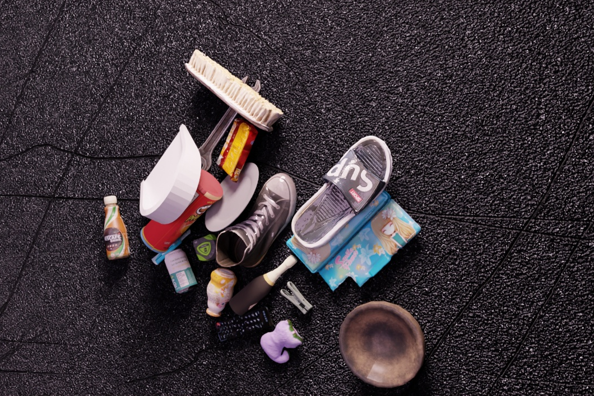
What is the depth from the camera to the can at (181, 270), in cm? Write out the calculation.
Opposite edges: (172, 250), (187, 291)
Real span across the view ~ 10.5 cm
Apparent span = sqrt((187 - 172)**2 + (291 - 250)**2) = 44 px
Focal length ~ 510 px
Distance from the camera = focal length * real span / apparent span = 510 * 10.5 / 44 = 121.7 cm
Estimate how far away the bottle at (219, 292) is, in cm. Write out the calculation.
Opposite edges: (226, 268), (212, 316)
Real span across the view ~ 11.7 cm
Apparent span = sqrt((226 - 212)**2 + (316 - 268)**2) = 50 px
Distance from the camera = focal length * real span / apparent span = 510 * 11.7 / 50 = 119.3 cm
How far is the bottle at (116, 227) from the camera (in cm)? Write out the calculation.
Opposite edges: (108, 195), (119, 258)
Real span across the view ~ 16.9 cm
Apparent span = sqrt((119 - 108)**2 + (258 - 195)**2) = 64 px
Distance from the camera = focal length * real span / apparent span = 510 * 16.9 / 64 = 134.7 cm
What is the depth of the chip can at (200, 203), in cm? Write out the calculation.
Opposite edges: (147, 247), (217, 179)
Real span across the view ~ 22.7 cm
Apparent span = sqrt((217 - 147)**2 + (247 - 179)**2) = 98 px
Distance from the camera = focal length * real span / apparent span = 510 * 22.7 / 98 = 118.1 cm
